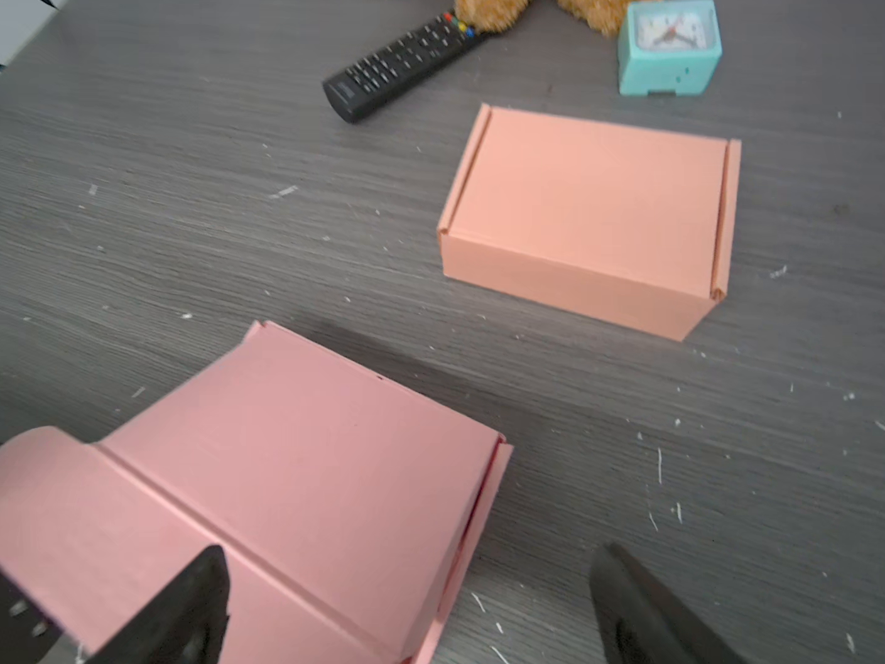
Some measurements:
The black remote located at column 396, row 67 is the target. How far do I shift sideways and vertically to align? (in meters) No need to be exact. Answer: 0.01 metres left / 0.11 metres up
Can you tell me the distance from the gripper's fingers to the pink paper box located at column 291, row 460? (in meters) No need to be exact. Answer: 0.10 metres
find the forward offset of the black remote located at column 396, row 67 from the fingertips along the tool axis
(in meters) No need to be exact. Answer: 0.34 metres
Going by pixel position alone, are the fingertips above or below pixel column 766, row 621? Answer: above
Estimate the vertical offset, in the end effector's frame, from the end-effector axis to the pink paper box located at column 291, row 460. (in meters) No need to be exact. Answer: 0.04 metres down
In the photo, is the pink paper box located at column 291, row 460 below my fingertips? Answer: no
